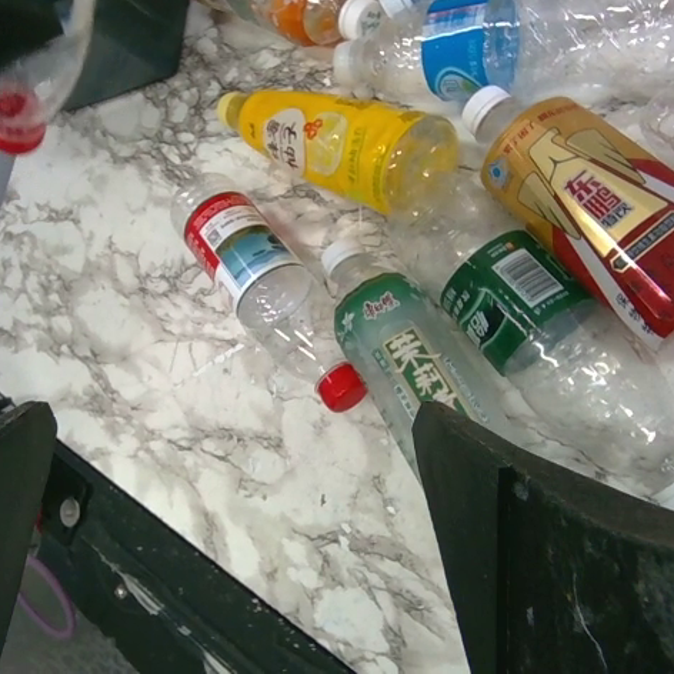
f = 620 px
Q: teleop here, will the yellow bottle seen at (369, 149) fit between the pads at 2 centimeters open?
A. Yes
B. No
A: B
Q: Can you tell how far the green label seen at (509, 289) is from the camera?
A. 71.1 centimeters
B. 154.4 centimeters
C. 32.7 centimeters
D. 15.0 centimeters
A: C
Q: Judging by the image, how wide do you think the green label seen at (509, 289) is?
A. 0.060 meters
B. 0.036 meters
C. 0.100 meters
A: A
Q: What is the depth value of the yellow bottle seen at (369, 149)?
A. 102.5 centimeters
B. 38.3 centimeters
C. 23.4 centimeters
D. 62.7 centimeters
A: B
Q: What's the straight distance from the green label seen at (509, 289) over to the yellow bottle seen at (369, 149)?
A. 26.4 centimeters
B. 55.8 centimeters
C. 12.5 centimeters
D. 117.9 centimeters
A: C
